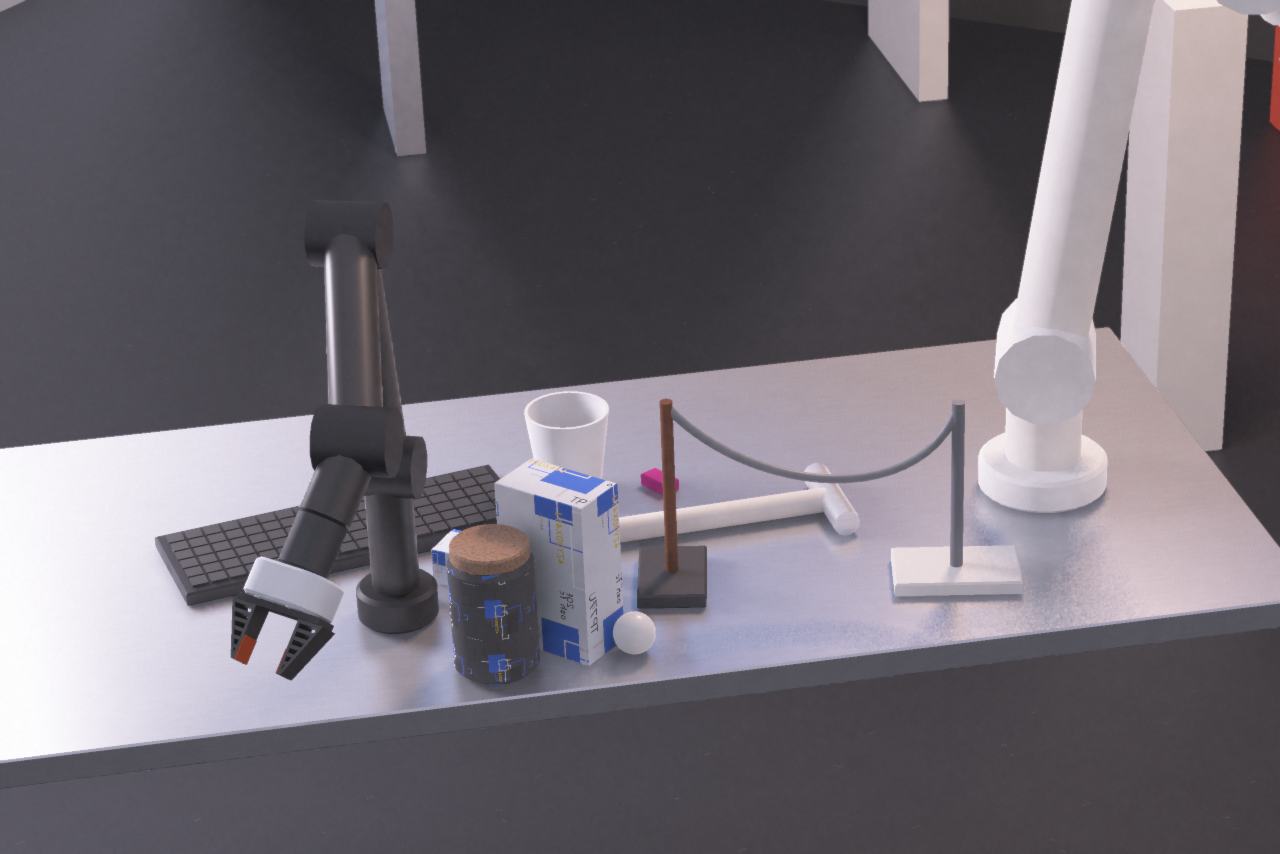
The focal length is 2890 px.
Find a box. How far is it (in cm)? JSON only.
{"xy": [568, 554], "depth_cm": 263.8}
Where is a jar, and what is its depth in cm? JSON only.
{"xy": [493, 604], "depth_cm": 261.3}
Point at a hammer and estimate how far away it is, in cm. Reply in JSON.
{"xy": [752, 511], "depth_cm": 289.9}
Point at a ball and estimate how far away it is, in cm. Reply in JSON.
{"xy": [634, 632], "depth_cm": 267.3}
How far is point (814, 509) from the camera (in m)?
2.915
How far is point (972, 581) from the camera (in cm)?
276.5
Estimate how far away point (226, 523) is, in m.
2.921
